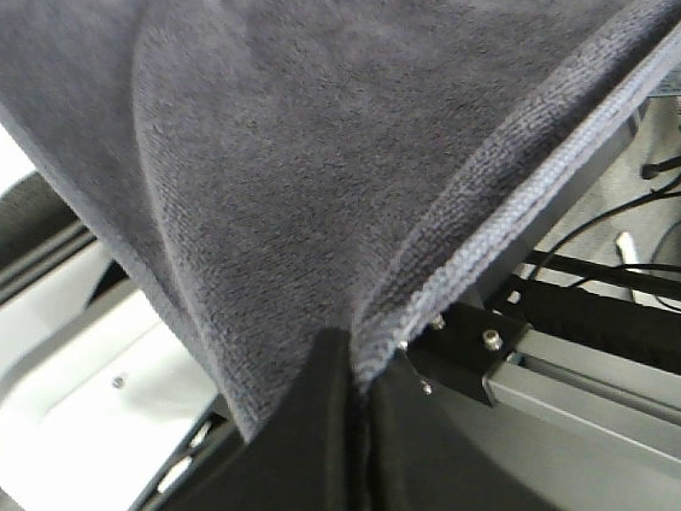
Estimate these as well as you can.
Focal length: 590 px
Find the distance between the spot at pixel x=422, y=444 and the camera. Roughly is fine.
8 centimetres.
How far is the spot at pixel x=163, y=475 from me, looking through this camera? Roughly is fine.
40 centimetres.
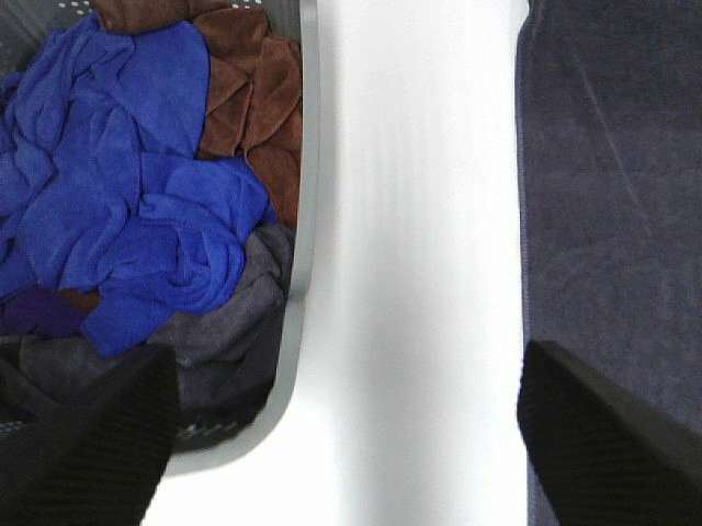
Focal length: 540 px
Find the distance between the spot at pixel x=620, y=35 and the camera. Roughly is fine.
53 centimetres.
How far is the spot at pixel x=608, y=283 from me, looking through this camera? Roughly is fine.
47 centimetres.
